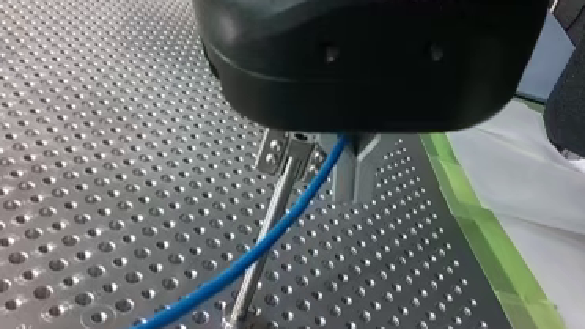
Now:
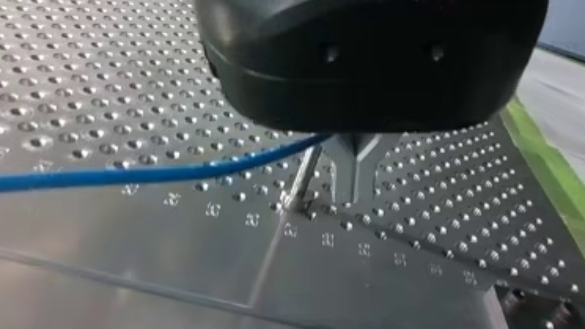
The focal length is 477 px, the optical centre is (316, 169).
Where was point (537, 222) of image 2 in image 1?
[472, 304]
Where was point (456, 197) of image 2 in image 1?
[396, 287]
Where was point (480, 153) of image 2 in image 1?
[418, 228]
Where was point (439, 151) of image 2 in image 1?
[379, 234]
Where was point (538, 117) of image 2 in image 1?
[474, 173]
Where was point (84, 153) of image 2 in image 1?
[18, 302]
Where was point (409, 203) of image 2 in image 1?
[350, 304]
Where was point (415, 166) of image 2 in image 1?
[356, 255]
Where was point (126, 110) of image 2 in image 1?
[61, 239]
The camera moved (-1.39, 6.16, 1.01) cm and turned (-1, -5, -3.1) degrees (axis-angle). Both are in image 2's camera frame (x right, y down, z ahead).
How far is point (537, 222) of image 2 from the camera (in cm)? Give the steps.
In image 1: (472, 304)
Lens distortion: small
Corrected for the turn = (472, 304) rotated by (1, 5, 3.1) degrees = (511, 309)
Parallax in y = 309 − 222 = 87 px
Pixels from centre = 309 − 169 = 140 px
Depth = (focal length × move down − pixels from centre × move ahead) ÷ parallax = (477 × 6.16 − 140 × 1.01) ÷ 87 = (2938.32 − 141.4) ÷ 87 = 2796.92 ÷ 87 = 32.1 cm
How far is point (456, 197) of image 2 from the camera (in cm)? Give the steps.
In image 1: (396, 287)
Lens distortion: small
Corrected for the turn = (396, 287) rotated by (1, 5, 3.1) degrees = (433, 286)
Parallax in y = 286 − 197 = 89 px
Pixels from centre = 286 − 169 = 117 px
Depth = (focal length × move down − pixels from centre × move ahead) ÷ parallax = (477 × 6.16 − 117 × 1.01) ÷ 89 = (2938.32 − 118.17) ÷ 89 = 2820.15 ÷ 89 = 31.7 cm
